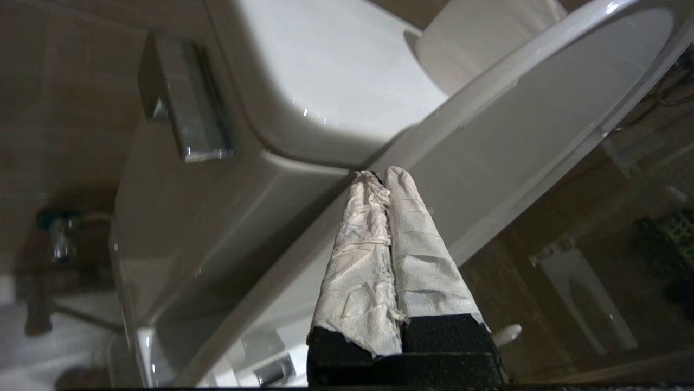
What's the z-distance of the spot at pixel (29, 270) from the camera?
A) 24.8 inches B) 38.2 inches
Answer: A) 24.8 inches
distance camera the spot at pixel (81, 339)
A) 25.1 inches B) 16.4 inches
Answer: A) 25.1 inches
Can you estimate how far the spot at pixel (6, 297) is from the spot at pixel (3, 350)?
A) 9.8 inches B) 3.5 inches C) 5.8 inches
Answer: B) 3.5 inches
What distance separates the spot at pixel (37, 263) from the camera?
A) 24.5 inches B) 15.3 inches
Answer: A) 24.5 inches
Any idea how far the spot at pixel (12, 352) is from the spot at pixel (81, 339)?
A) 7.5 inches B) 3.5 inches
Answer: B) 3.5 inches
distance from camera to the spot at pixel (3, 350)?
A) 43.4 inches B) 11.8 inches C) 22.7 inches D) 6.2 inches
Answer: C) 22.7 inches
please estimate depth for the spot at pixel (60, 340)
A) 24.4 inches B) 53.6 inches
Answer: A) 24.4 inches
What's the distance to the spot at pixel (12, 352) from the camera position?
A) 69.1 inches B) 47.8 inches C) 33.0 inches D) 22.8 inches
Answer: D) 22.8 inches
